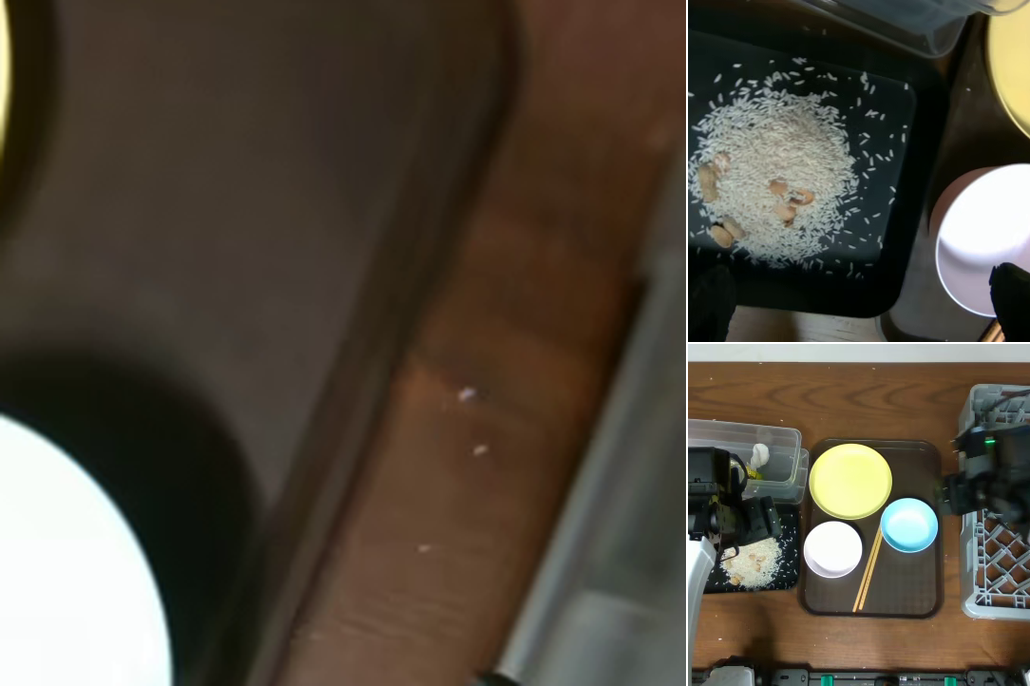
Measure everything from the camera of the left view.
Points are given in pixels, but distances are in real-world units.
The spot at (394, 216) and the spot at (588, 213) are 4.5 cm apart.
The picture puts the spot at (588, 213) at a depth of 26.8 cm.
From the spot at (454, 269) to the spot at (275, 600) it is 9.2 cm.
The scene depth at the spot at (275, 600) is 25.1 cm.
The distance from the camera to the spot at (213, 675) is 24.7 cm.
